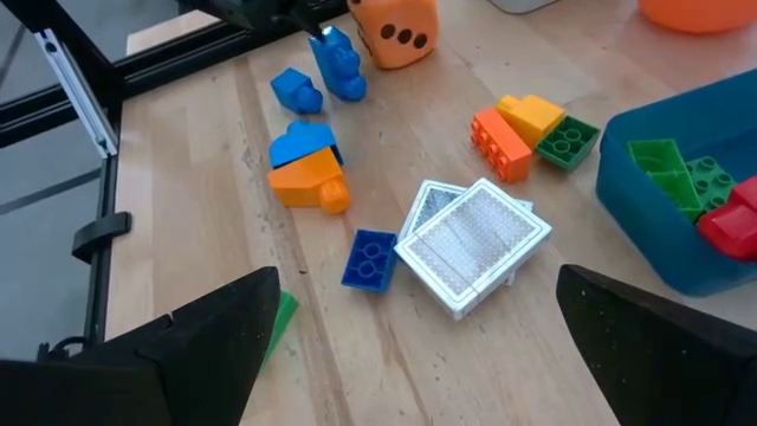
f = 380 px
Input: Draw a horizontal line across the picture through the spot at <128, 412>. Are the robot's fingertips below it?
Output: No
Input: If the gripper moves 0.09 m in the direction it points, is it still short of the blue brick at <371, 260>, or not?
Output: Yes
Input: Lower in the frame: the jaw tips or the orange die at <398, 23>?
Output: The jaw tips
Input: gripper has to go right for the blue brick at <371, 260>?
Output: No
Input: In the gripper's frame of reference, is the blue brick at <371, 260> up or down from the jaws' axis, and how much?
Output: Down by 8.0 cm
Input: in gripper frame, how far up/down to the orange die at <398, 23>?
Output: Up by 10.5 cm
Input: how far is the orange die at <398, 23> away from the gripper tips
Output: 37.1 cm
